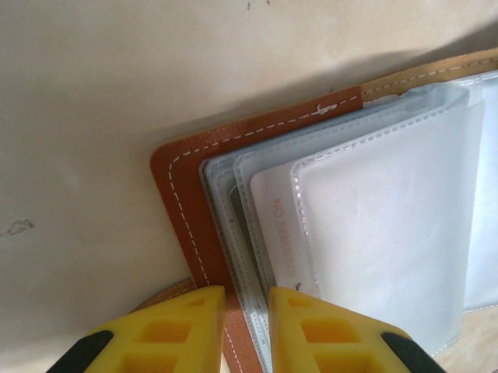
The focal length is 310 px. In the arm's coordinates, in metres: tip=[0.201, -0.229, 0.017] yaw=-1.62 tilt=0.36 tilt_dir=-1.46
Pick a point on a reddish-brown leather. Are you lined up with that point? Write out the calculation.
Reddish-brown leather: at (175, 162)
Spot straight below the gripper: (246, 300)
Gap right in the picture ~ -0.017 m
Gap up in the picture ~ 0.046 m
Picture right, in the arm's axes = (cos(yaw), sin(yaw)) = (cos(-1.62), sin(-1.62)) = (-0.049, -0.999)
Picture up, in the arm's axes = (-sin(yaw), cos(yaw)) = (0.999, -0.049)
Move = gap right * picture right + gap up * picture up = -0.017 * (-0.049, -0.999) + 0.046 * (0.999, -0.049) = (0.047, 0.015) m
Target = tip + move = (0.201, -0.229) + (0.047, 0.015) = (0.248, -0.214) m
Distance to move = sqrt(0.047**2 + 0.015**2) = 0.049 m
Lined up (within 0.02 m)? 0.049 >= 0.02, so no
